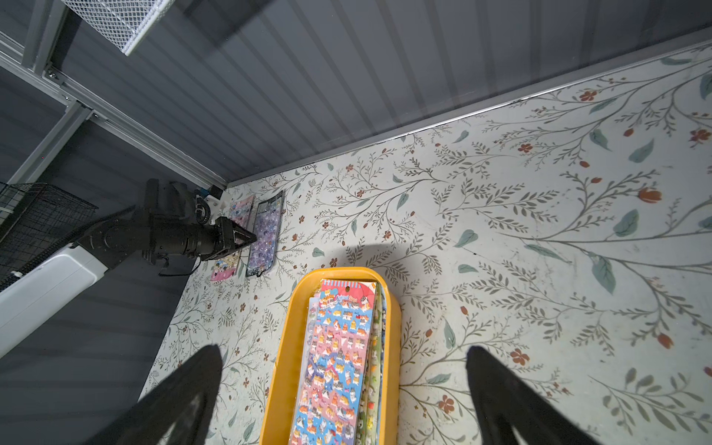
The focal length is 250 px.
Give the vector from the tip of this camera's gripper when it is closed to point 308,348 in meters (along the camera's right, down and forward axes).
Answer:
(-0.052, 0.120, 0.254)

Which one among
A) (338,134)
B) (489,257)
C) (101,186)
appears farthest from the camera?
(101,186)

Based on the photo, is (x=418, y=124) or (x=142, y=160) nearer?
(x=418, y=124)

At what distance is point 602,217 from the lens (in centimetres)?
26.6

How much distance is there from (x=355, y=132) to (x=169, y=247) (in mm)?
410

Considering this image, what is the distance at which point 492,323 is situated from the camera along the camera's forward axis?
11.03 inches

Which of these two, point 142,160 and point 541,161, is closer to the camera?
point 541,161

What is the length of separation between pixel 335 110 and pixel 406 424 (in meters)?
0.488

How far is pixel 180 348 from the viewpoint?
1.937ft

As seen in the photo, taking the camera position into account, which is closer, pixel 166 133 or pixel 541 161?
pixel 541 161

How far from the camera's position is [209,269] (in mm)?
665

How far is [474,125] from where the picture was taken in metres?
0.404

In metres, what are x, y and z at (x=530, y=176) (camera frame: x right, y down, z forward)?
(0.241, -0.050, 0.323)

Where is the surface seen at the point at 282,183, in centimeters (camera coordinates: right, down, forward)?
(-16.1, -8.6, 64.9)

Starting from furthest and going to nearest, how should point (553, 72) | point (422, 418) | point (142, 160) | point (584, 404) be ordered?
point (142, 160), point (553, 72), point (422, 418), point (584, 404)

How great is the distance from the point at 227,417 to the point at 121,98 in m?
0.706

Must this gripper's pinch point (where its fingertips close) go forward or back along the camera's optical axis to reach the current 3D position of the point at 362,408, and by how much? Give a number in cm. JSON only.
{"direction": "forward", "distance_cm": 19.0}

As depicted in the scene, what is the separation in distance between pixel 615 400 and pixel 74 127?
1.007 m

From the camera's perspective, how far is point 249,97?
1.721 feet

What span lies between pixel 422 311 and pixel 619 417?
0.179m

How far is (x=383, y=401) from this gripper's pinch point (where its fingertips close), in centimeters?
19.5

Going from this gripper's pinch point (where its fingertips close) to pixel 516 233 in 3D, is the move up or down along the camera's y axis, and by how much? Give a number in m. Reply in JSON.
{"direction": "up", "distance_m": 0.034}

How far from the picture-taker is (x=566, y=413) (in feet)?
0.732

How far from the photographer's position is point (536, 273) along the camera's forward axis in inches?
10.93

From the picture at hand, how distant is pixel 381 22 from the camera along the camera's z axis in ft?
1.169

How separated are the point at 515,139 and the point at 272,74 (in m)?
0.420

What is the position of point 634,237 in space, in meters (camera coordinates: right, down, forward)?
(0.287, 0.017, 0.247)
